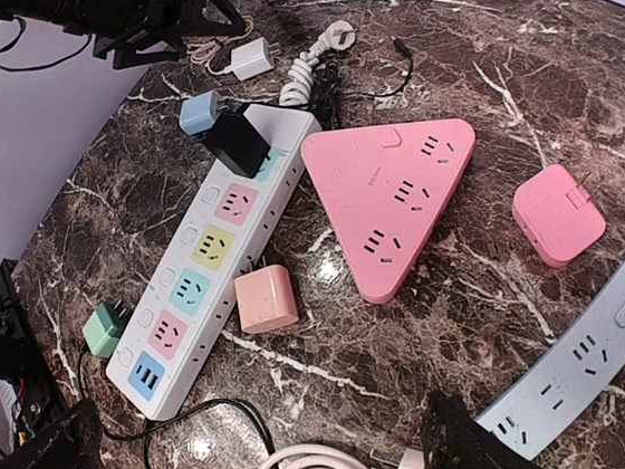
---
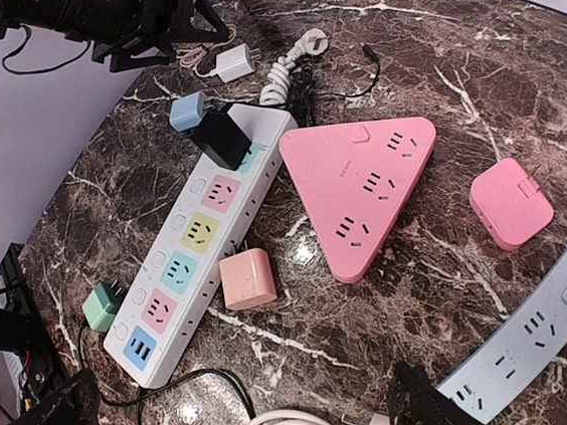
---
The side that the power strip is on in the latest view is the left.
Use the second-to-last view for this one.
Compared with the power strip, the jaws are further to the right in the image.
